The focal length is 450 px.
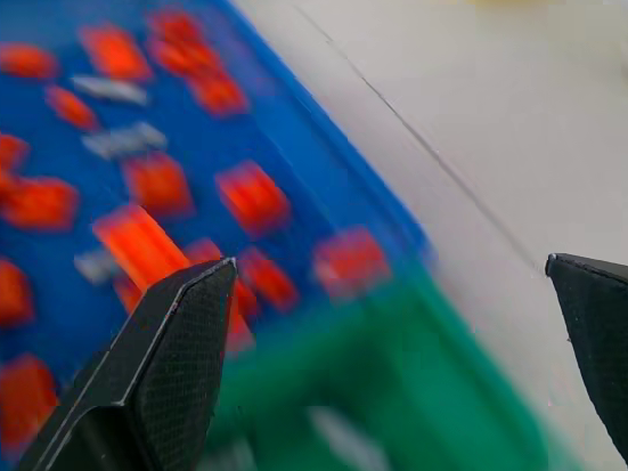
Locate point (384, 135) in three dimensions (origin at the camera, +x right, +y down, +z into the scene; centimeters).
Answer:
(5.7, -8.1, 36.2)

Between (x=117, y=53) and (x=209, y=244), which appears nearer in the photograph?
(x=209, y=244)

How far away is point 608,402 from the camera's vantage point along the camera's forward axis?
0.260 ft

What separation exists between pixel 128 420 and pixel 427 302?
161 millimetres

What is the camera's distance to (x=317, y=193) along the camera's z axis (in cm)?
30.1

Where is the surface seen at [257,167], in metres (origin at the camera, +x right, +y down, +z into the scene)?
(-0.039, -0.047, 0.312)

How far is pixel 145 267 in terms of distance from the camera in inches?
9.74

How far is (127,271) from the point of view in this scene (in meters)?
0.25

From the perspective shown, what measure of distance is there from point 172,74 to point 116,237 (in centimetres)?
16.9

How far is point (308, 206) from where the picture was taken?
29.5cm

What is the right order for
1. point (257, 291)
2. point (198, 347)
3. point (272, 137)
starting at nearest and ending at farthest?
1. point (198, 347)
2. point (257, 291)
3. point (272, 137)

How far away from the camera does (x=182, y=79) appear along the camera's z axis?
36.2 centimetres

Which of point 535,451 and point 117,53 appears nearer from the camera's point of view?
point 535,451

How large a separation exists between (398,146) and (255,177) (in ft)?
0.40

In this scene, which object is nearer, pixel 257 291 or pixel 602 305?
pixel 602 305

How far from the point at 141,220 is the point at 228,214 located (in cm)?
5.1

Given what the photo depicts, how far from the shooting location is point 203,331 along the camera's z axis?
8.0 cm

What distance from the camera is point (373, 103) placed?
38.6cm

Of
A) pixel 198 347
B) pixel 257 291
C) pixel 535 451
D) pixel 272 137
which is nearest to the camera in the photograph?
pixel 198 347

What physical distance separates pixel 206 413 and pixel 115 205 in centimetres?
23.7

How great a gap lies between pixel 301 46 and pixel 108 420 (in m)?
0.41

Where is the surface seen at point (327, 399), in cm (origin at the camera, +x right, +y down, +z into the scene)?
(0.7, 8.2, 22.2)

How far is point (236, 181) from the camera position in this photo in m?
0.30
